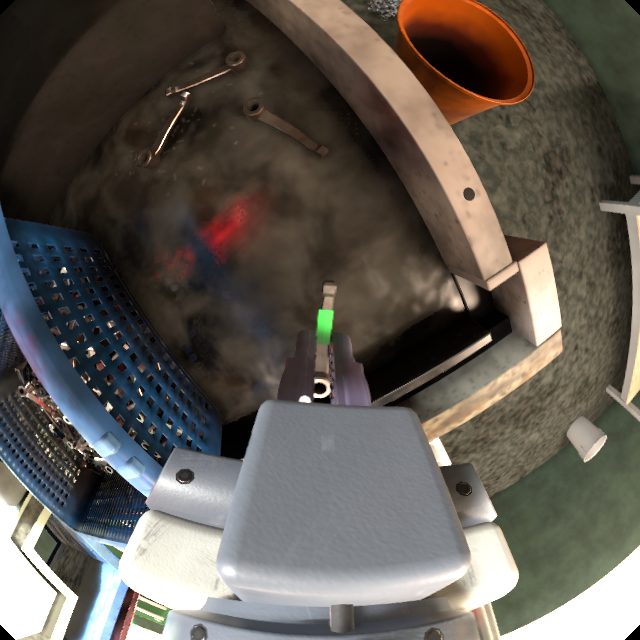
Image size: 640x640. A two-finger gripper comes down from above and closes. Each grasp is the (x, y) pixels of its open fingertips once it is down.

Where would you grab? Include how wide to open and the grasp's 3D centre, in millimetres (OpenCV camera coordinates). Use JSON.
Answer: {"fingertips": [[254, 93], [327, 169]], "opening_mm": 88, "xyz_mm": [-23, -141, 159]}

